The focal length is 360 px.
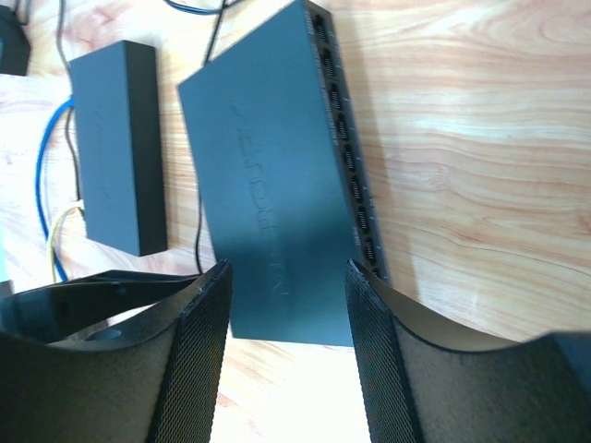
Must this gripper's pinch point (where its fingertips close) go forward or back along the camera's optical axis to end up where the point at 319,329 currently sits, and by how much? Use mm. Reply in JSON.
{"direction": "forward", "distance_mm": 25}

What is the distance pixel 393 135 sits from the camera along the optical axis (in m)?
0.16

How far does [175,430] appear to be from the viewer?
79 mm

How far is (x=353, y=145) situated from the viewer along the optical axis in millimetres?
167

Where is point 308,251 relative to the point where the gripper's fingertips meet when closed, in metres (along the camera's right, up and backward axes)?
(0.009, 0.005, -0.022)

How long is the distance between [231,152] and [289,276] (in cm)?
7.4

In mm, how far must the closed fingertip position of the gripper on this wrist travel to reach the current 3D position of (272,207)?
43

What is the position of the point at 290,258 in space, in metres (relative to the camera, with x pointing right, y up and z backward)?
(0.000, -0.019, -0.179)

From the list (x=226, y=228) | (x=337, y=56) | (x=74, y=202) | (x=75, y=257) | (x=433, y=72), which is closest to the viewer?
(x=433, y=72)

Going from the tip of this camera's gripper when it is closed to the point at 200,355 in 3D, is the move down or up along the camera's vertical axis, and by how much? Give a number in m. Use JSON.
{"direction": "down", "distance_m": 0.017}

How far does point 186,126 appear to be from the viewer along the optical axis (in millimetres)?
216

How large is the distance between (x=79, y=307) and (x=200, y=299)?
0.308 feet

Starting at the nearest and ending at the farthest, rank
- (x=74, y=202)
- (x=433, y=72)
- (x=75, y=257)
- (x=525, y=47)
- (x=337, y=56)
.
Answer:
(x=525, y=47)
(x=433, y=72)
(x=337, y=56)
(x=74, y=202)
(x=75, y=257)

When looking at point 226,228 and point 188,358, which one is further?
point 226,228

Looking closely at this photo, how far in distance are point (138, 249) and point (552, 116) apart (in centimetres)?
26.5

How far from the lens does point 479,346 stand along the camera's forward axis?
0.06 m

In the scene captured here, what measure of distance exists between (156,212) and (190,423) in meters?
0.22

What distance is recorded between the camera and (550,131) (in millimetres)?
126

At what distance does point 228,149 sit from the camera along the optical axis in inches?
7.70

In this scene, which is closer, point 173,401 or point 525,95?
point 173,401

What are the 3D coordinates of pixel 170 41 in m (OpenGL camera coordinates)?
(-0.087, 0.128, -0.254)

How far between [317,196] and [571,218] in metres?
0.10

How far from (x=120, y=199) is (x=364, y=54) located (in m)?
0.21

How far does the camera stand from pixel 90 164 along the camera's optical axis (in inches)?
12.14

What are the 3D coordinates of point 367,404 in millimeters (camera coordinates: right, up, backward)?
(23, -56, -108)

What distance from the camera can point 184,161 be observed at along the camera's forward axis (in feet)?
0.87

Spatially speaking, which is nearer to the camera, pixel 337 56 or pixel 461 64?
pixel 461 64
